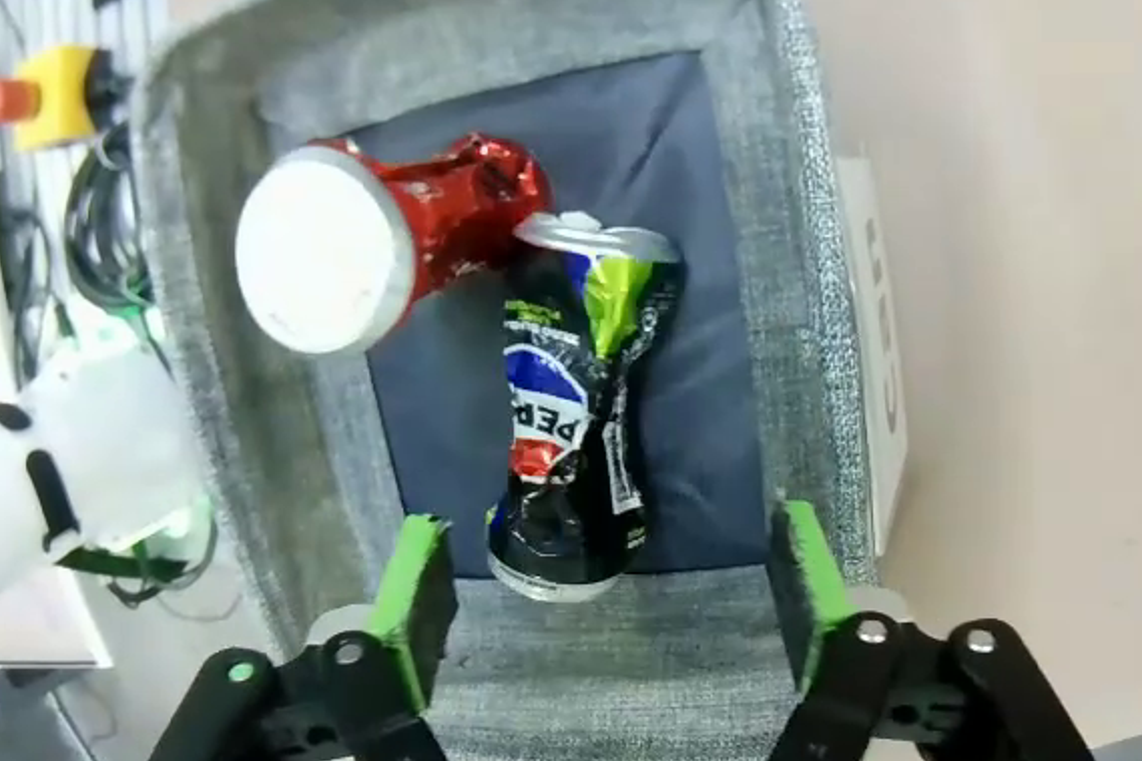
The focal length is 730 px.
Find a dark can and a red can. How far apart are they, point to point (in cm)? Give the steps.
Dark can: at (573, 422), depth ≈ 24.0 cm
Red can: at (378, 233), depth ≈ 16.0 cm
Gap across the image ≈ 6.7 cm
Depth gap = 24.0 - 16.0 = 8.0 cm
Distance = √(gap across the image² + depth gap²) = √(6.7² + 8.0²) = 10.4 cm
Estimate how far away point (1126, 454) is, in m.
0.243
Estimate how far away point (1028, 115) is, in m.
0.228
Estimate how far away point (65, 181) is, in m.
0.486
